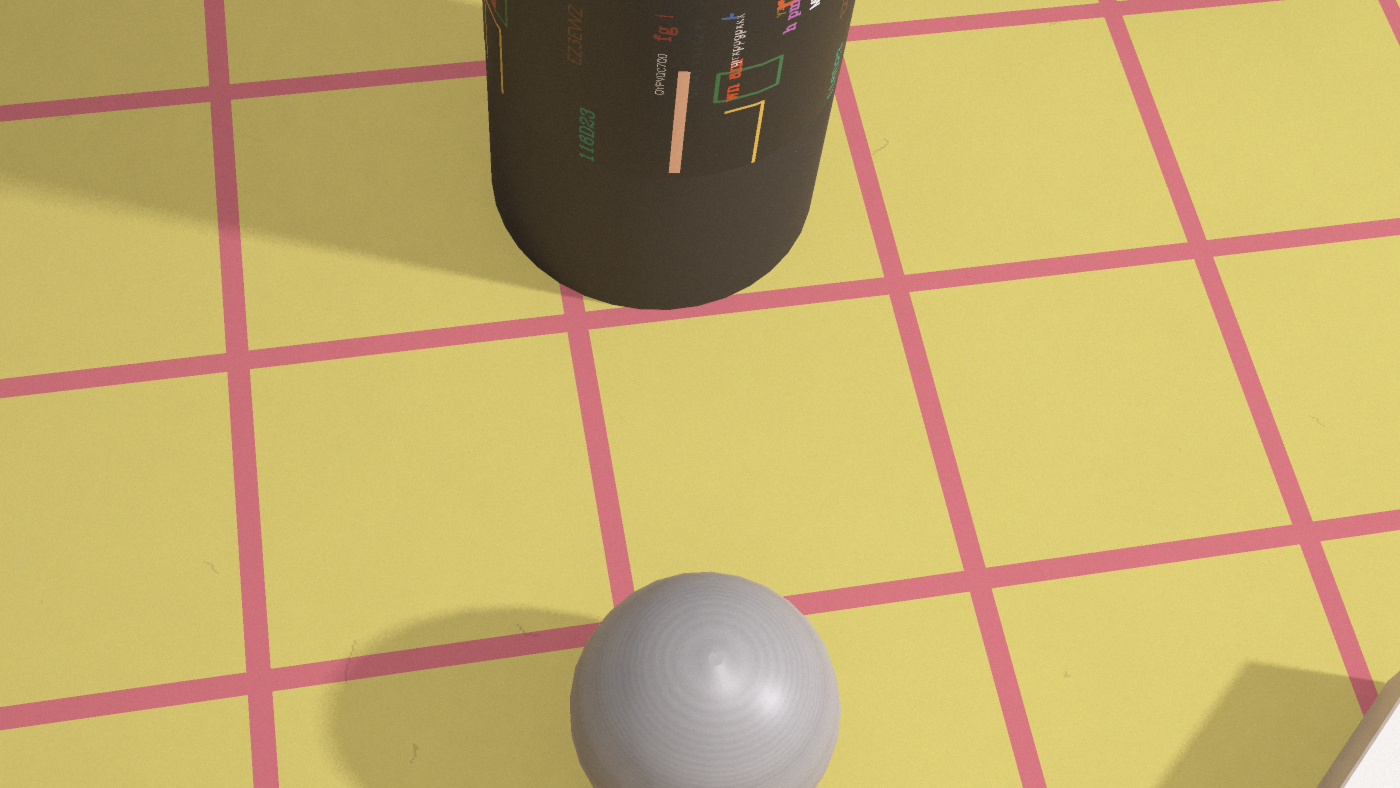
**What is the Euclidean distance between point (554,120) and the ball at (704,690)? Answer in a sentence.**
The distance separating point (554,120) and the ball at (704,690) is roughly 3.7 inches.

**Is point (453,469) more in the foreground than the ball at (704,690)? Reply YES or NO.**
NO.

**how far away is point (684,693) from the camera in this shot
Answer in a sentence.**
In camera coordinates, point (684,693) has a depth of 9.7 inches.

**Can you tell me which is farther away, point (620,18) or point (870,475)? Answer in a sentence.**
Of point (620,18) and point (870,475), the one sitting further away is point (870,475).

**From this vantage point, how far off is point (554,120)? Answer in a sentence.**
The z-distance from the camera to point (554,120) is 11.1 inches.

**Distance, point (770,71) to point (684,693)? Answer in a sentence.**
Going straight from point (770,71) to point (684,693) covers 3.7 inches.

**What is the distance between the camera and point (770,71)? Answer in a sentence.**
Seen from the camera, point (770,71) lies at a depth of 10.6 inches.

**how about point (555,81), is it farther than 20 inches from the camera
Reply YES or NO.**
NO.

